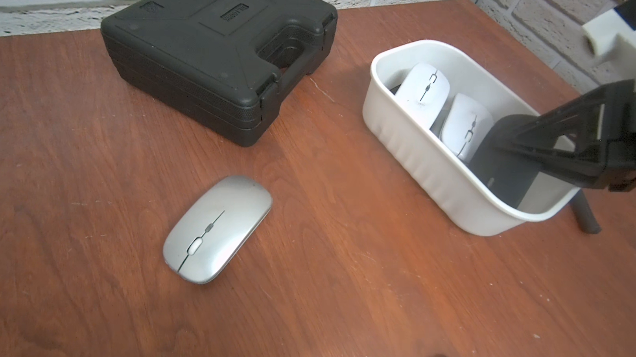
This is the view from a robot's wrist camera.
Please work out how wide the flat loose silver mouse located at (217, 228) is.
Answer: 5.6 cm.
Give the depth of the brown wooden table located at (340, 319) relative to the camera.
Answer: 23.8 cm.
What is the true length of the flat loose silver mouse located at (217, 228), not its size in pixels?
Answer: 10.7 cm.
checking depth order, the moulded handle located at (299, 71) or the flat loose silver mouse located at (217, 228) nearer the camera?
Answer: The flat loose silver mouse.
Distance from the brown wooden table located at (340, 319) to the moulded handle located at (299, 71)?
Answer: 27.1 cm.
